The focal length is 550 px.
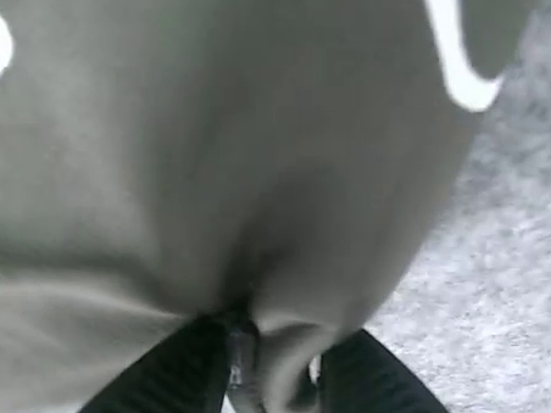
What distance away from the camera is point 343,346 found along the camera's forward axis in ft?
0.370

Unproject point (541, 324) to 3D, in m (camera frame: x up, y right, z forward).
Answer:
(-0.029, 0.064, 0.129)

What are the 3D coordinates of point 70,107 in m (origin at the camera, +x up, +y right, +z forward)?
(0.015, -0.030, 0.084)

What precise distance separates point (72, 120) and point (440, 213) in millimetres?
65

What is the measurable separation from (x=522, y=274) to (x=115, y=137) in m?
0.087

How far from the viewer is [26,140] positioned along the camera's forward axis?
0.088 meters

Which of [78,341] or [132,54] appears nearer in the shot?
[132,54]

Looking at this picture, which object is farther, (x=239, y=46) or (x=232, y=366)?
(x=232, y=366)

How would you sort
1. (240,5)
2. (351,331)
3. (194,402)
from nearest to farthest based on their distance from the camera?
(240,5), (194,402), (351,331)

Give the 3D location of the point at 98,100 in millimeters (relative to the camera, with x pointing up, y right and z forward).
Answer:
(16, -26, 83)

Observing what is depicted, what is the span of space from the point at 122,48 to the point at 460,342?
0.101 meters

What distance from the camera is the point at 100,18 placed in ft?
0.243

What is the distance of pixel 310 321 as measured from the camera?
0.115m

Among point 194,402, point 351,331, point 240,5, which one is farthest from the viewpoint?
point 351,331

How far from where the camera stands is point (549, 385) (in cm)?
14.9

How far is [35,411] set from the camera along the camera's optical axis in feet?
0.440

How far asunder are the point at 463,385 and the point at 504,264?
0.156 ft

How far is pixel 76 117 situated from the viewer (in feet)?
0.280

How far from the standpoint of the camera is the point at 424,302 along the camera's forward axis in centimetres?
11.9

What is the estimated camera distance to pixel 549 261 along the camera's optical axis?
0.114m

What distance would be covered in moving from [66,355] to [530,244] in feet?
0.339

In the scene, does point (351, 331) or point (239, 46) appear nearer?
point (239, 46)

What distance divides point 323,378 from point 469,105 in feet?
0.188
